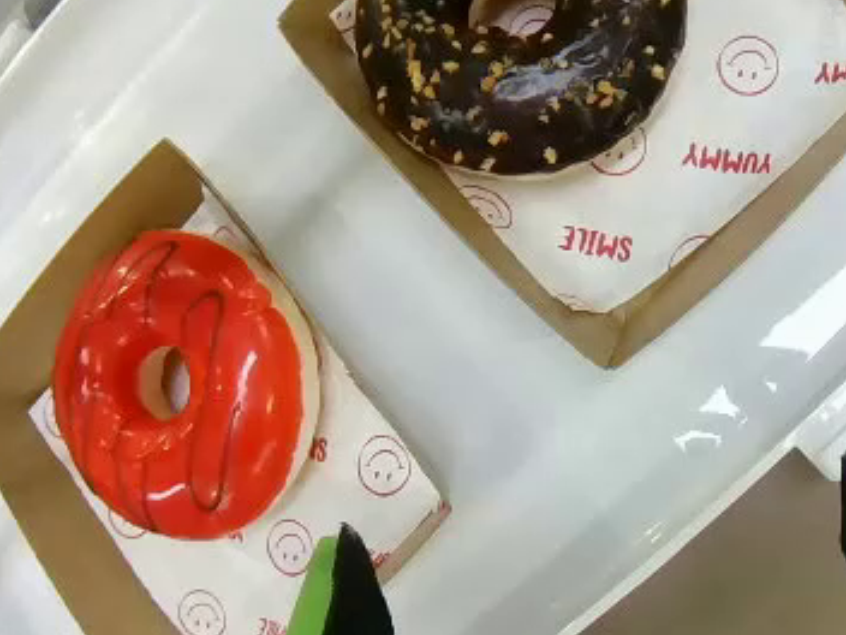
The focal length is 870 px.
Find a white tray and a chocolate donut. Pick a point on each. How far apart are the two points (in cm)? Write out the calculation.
White tray: at (582, 475), depth ~ 23.6 cm
Chocolate donut: at (477, 97), depth ~ 21.7 cm
Offset in the image plane ~ 10.6 cm
Depth offset = 23.6 - 21.7 = 1.9 cm
Distance = sqrt(offset in the image plane**2 + depth offset**2) = sqrt(10.6**2 + 1.9**2) = 10.8 cm
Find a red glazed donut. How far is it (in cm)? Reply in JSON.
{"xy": [193, 475], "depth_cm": 22.8}
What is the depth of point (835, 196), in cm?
23.0
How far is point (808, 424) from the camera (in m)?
0.206
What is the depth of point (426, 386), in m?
0.250
